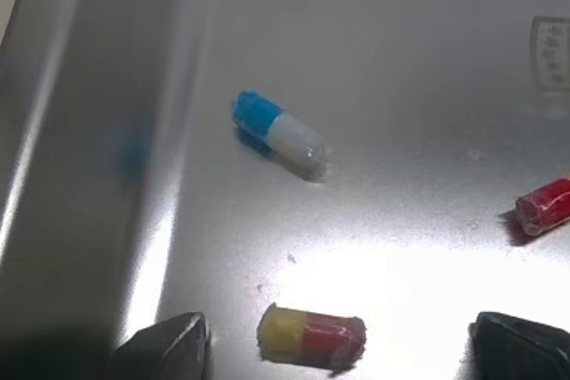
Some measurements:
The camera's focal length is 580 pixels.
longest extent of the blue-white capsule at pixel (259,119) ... 1 inch
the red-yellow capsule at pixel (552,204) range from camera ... 4 inches
